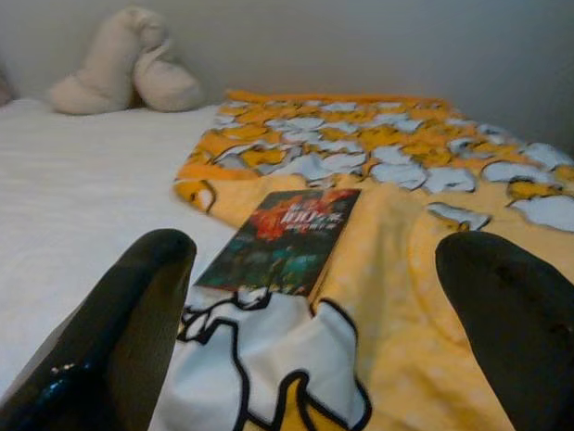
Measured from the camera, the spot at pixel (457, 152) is 77 cm away.
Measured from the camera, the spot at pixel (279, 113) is 109 cm away.
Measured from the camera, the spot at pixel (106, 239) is 50 cm away.
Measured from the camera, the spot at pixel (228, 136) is 88 cm away.
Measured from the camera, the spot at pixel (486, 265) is 8 cm away.
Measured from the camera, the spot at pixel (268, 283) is 36 cm away.
